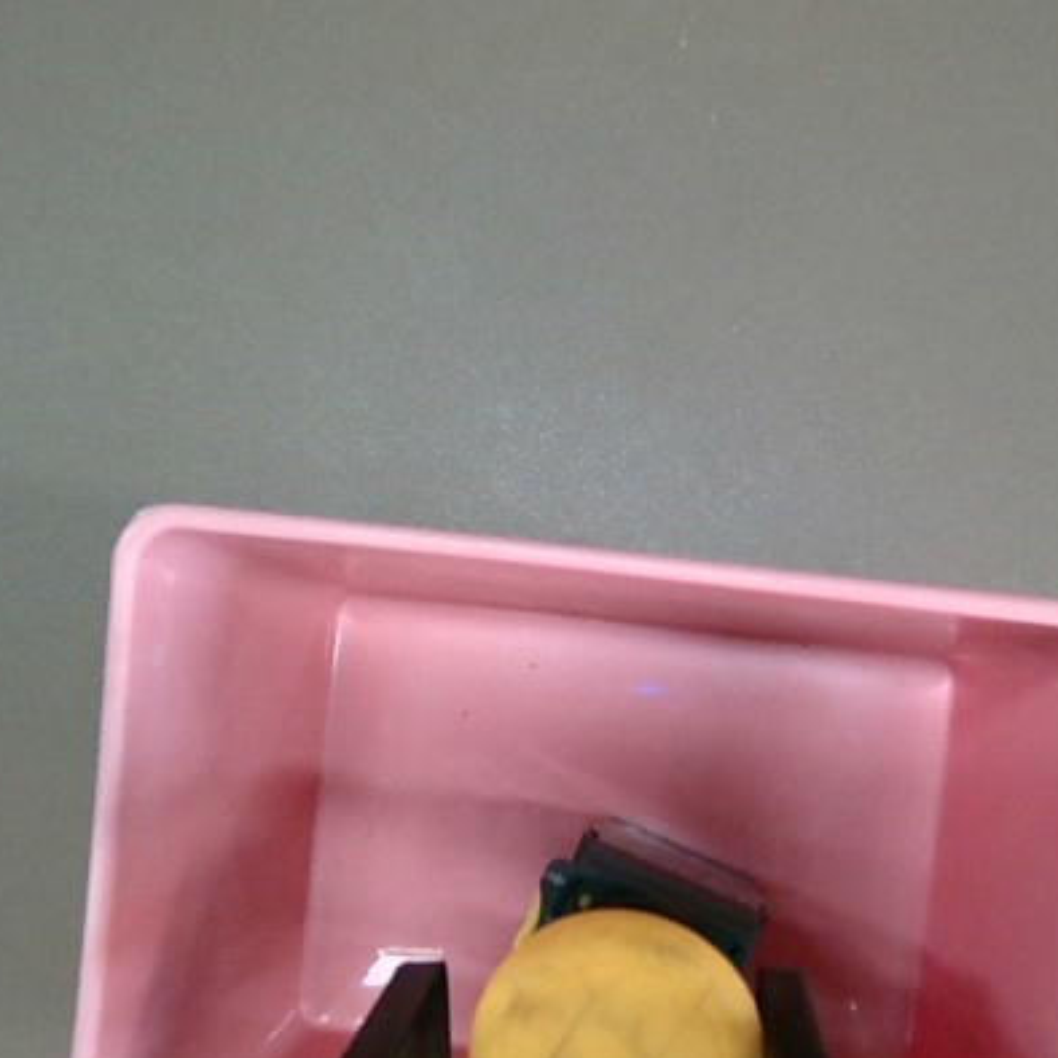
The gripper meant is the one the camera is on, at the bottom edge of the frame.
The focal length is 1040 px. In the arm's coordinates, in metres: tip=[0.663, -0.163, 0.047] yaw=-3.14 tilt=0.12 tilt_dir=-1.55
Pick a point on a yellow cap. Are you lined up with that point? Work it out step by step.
Yellow cap: pixel (618, 1040)
Going straight down, the gripper lands at: (606, 1026)
Gap right in the image ~ 0.004 m
Gap up in the image ~ 0.010 m
Image right, in the arm's axes = (cos(yaw), sin(yaw)) = (cos(-3.14), sin(-3.14)) = (-1.000, -0.002)
Image up, in the arm's axes = (-sin(yaw), cos(yaw)) = (0.002, -1.000)
Move = gap right * image right + gap up * image up = 0.004 * (-1.000, -0.002) + 0.010 * (0.002, -1.000) = (-0.004, -0.010) m
Goal = tip + move = (0.663, -0.163) + (-0.004, -0.010) = (0.659, -0.173) m
Length of the move = sqrt((-0.004)**2 + (-0.010)**2) = 0.011 m
Lined up (within 0.02 m)? 0.011 < 0.02, so yes
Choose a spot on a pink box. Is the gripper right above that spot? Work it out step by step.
Pink box: pixel (366, 726)
Going straight down, the gripper lands at: (606, 1026)
Gap right in the image ~ -0.051 m
Gap up in the image ~ 0.044 m
Image right, in the arm's axes = (cos(yaw), sin(yaw)) = (cos(-3.14), sin(-3.14)) = (-1.000, -0.002)
Image up, in the arm's axes = (-sin(yaw), cos(yaw)) = (0.002, -1.000)
Move = gap right * image right + gap up * image up = -0.051 * (-1.000, -0.002) + 0.044 * (0.002, -1.000) = (0.051, -0.044) m
Goal = tip + move = (0.663, -0.163) + (0.051, -0.044) = (0.714, -0.207) m
Length of the move = sqrt(0.051**2 + (-0.044)**2) = 0.067 m
Lined up (within 0.02 m)? 0.067 >= 0.02, so no
